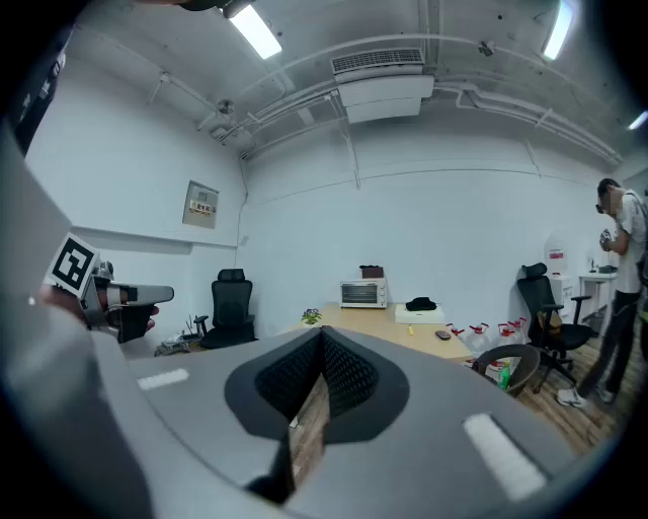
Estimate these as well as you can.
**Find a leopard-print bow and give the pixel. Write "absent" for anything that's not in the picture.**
absent

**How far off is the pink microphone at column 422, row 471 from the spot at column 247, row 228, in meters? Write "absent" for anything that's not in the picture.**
absent

